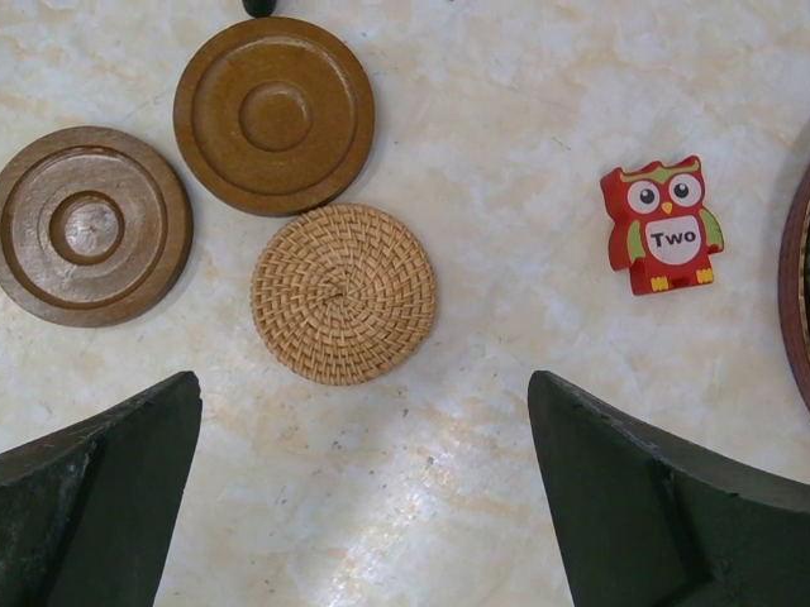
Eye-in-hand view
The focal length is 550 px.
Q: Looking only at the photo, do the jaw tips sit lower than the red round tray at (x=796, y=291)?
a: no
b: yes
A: b
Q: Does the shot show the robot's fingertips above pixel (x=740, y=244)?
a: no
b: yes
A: a
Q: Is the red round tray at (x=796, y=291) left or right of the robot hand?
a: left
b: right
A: b
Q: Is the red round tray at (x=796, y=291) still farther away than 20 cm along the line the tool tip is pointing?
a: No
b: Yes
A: a
